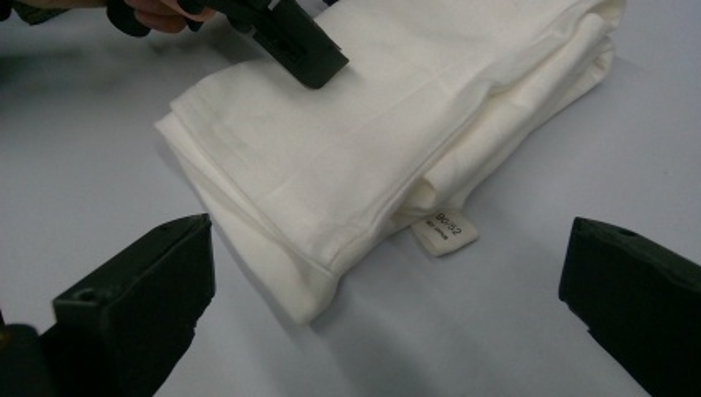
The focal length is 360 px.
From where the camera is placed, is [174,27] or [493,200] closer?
[493,200]

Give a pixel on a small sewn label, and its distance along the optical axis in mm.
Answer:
(445, 232), 151 mm

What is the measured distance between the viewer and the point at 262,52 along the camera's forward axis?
236mm

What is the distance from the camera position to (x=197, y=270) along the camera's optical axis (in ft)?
0.242

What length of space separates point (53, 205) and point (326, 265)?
0.164m

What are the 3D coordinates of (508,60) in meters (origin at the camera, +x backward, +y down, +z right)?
(-0.170, -0.066, 0.075)

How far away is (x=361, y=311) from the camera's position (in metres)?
0.142

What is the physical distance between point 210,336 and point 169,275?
9.1 cm

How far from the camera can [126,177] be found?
0.192 meters

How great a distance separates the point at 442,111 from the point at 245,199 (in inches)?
3.74

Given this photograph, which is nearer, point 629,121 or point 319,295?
point 319,295

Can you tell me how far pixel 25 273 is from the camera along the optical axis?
0.168m

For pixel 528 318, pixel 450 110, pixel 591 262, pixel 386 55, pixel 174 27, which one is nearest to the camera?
pixel 591 262

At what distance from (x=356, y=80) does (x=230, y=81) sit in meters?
0.066

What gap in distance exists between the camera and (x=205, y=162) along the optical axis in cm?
16.8

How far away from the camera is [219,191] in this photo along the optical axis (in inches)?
6.39

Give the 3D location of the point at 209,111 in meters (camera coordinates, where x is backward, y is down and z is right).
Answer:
(-0.179, -0.043, -0.070)

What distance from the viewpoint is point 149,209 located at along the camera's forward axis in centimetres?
18.0
